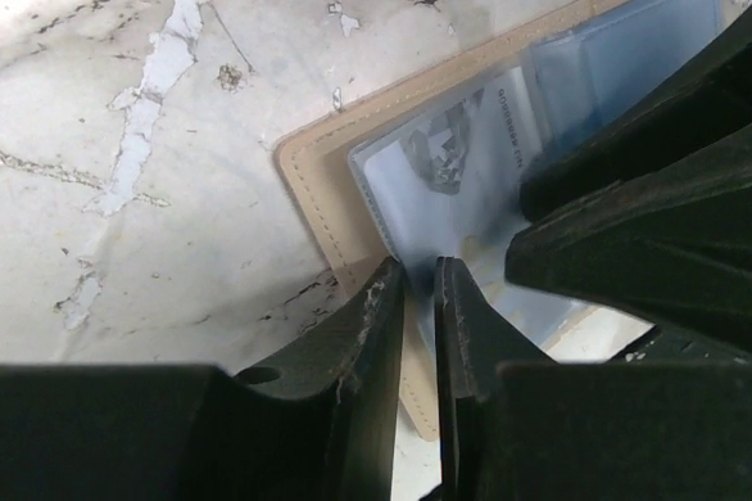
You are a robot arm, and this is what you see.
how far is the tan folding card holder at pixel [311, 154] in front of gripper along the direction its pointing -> I'd say 15 mm.
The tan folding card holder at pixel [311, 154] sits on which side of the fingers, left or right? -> Left, as far as I can tell.
